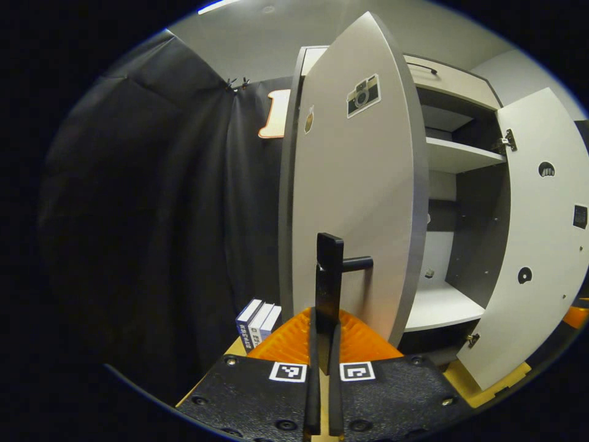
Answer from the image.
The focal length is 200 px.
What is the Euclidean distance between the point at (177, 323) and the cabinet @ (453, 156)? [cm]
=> 95.5 cm
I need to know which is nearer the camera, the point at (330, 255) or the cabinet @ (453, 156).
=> the point at (330, 255)
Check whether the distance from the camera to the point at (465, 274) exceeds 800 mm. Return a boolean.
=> false
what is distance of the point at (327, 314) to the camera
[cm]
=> 10.9 cm
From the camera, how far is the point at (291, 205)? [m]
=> 0.312 m
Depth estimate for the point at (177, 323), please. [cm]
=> 48.9 cm
